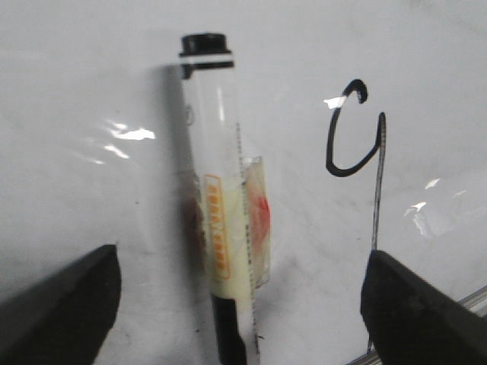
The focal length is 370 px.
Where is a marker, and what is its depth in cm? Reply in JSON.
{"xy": [208, 71], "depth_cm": 10.3}
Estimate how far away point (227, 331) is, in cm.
12.6
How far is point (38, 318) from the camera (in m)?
0.07
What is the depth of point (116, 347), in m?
0.14
